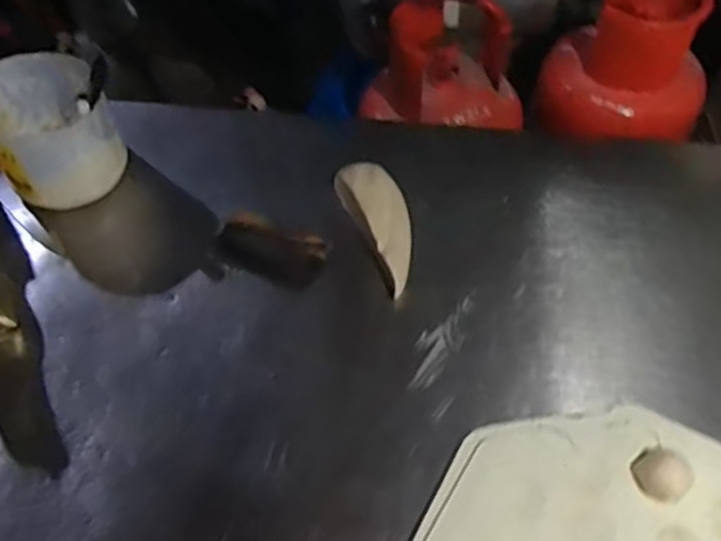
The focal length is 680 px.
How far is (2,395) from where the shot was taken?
2.547 ft

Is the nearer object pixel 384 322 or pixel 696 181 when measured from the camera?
pixel 384 322

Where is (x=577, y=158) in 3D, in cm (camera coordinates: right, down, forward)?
(29.3, -15.1, 92.1)

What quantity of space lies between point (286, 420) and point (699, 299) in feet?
1.616

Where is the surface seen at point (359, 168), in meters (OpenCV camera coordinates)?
(-0.002, -0.130, 0.864)

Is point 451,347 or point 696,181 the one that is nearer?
point 451,347

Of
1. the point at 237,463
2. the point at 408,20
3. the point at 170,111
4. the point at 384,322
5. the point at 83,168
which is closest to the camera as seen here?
the point at 237,463

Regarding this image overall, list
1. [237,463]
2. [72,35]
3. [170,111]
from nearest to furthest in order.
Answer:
1. [237,463]
2. [170,111]
3. [72,35]

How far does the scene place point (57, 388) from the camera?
0.772m

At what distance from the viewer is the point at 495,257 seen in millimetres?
847

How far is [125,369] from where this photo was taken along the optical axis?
30.98 inches

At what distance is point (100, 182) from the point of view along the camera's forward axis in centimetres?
91.9

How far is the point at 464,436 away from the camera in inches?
27.83

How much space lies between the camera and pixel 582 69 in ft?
4.106

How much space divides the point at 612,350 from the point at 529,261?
145mm

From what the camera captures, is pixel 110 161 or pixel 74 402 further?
pixel 110 161

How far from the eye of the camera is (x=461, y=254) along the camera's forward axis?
850mm

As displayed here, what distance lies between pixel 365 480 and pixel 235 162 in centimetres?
53.6

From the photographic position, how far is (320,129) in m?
1.037

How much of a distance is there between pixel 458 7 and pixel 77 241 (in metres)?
0.853

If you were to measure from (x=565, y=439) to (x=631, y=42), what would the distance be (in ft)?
2.662

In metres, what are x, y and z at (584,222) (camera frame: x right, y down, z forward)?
(0.281, -0.061, 0.857)

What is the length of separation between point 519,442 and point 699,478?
17.1 cm
